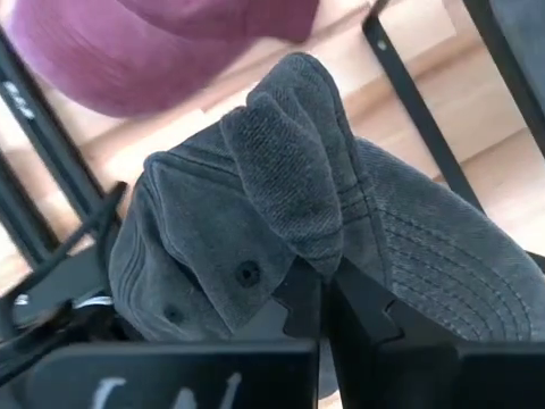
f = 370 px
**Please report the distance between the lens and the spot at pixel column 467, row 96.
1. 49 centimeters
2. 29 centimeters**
2.

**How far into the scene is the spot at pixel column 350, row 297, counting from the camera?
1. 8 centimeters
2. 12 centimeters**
1.

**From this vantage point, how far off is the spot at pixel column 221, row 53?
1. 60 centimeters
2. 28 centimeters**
2.

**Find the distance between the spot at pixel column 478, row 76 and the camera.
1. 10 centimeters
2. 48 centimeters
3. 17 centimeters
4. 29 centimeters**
4.

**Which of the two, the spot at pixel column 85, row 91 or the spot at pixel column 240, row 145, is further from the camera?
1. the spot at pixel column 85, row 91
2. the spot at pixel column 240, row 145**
1.

